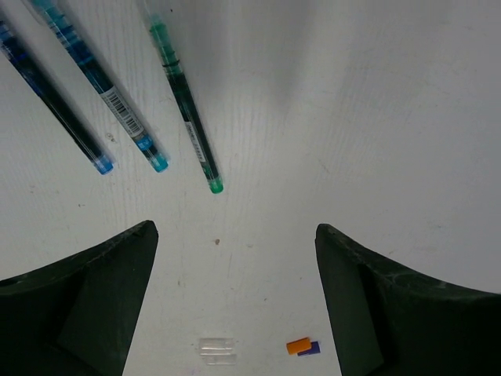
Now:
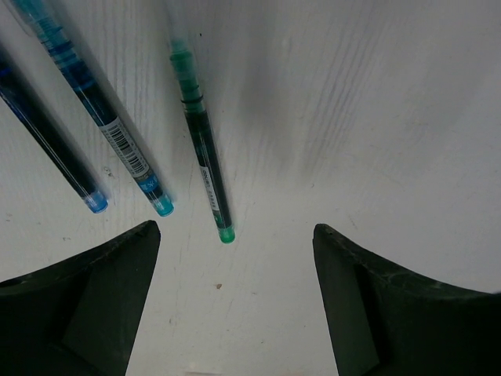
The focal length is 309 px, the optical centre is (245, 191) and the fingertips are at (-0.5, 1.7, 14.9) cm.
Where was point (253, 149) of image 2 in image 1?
[227, 106]
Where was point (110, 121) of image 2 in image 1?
[108, 88]
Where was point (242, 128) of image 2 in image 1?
[215, 87]
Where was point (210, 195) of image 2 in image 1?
[196, 148]
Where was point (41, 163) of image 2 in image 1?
[56, 135]
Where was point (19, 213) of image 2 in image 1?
[41, 184]
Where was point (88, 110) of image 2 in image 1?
[90, 80]
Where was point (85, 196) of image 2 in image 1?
[93, 159]
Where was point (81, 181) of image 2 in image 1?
[90, 146]
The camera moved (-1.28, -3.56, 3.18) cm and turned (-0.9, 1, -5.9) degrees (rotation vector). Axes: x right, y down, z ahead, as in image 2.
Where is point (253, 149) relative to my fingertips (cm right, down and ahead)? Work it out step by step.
Same point in image 1: (227, 106)
Lens distortion: small
Corrected for the turn = (227, 106) rotated by (0.9, -1, 5.9) degrees = (231, 99)
Parallax in y = 99 - 149 = -50 px
Pixels from centre = 99 - 191 = -92 px
Depth = (focal length × move down - pixels from centre × move ahead) / parallax = (309 × (-3.56) - (-92) × 3.18) / (-50) = (-1100.04 - (-292.56)) / (-50) = -807.48 / (-50) = 16.1 cm
Right of the camera = (x - centre x) × depth / focal length = (253 - 245) × 16.1 / 309 = 0.4 cm
Down from the camera = (y - centre y) × depth / focal length = (149 - 191) × 16.1 / 309 = -2.2 cm
From the fingertips = (right, down, depth) - fingertips = (0.4, -2.2, 16.1) - (-0.5, 1.7, 14.9) = (0.9, -3.9, 1.2) cm
Would the fingertips close on that exact spot? no
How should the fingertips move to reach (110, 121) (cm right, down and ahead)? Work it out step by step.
Same point in image 1: (108, 88)
Lens distortion: small
Corrected for the turn = (108, 88) rotated by (0.9, -1, 5.9) degrees = (112, 68)
Parallax in y = 68 - 121 = -53 px
Pixels from centre = 68 - 191 = -123 px
Depth = (focal length × move down - pixels from centre × move ahead) / parallax = (309 × (-3.56) - (-123) × 3.18) / (-53) = (-1100.04 - (-391.14)) / (-53) = -708.9 / (-53) = 13.4 cm
Right of the camera = (x - centre x) × depth / focal length = (110 - 245) × 13.4 / 309 = -5.9 cm
Down from the camera = (y - centre y) × depth / focal length = (121 - 191) × 13.4 / 309 = -3.0 cm
From the fingertips = (right, down, depth) - fingertips = (-5.9, -3.0, 13.4) - (-0.5, 1.7, 14.9) = (-5.4, -4.7, -1.5) cm
Would the fingertips close on that exact spot? no
